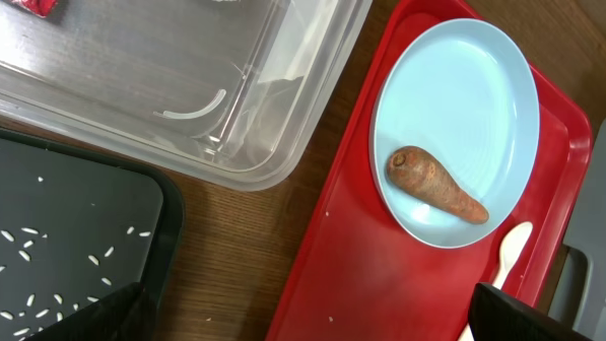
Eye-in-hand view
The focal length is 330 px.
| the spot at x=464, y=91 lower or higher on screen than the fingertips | higher |
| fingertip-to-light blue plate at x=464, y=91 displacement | right: 0.133 m / up: 0.019 m / forward: 0.221 m |
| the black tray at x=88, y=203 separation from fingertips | 0.154 m |
